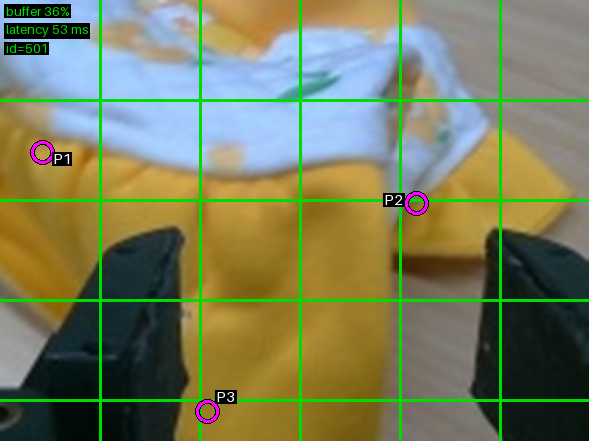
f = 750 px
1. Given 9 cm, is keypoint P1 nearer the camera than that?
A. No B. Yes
A
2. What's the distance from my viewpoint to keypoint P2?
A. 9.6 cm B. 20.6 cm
B
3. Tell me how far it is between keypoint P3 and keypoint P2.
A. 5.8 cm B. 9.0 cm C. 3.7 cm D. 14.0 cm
B
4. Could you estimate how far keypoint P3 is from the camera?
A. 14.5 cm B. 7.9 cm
A
